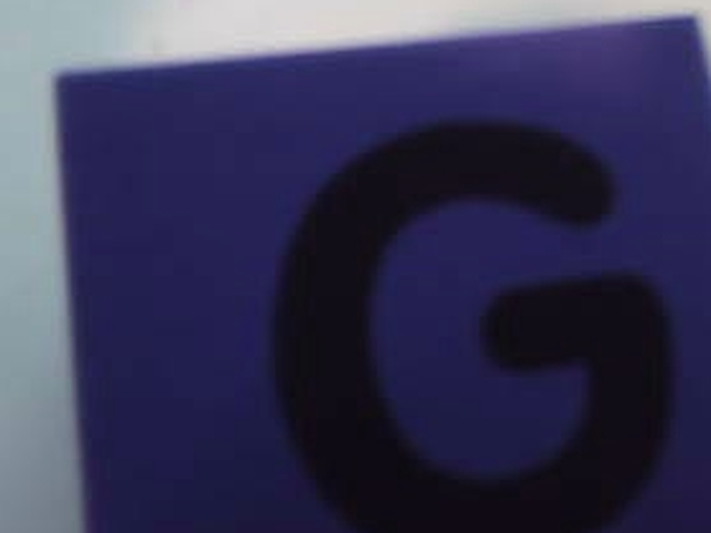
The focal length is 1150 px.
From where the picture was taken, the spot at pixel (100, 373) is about 81 mm away.
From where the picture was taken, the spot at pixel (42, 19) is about 135 mm away.
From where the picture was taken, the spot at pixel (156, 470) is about 81 mm away.
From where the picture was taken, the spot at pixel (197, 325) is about 82 mm away.
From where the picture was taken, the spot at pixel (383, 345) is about 83 mm away.
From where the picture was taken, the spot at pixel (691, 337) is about 86 mm away.
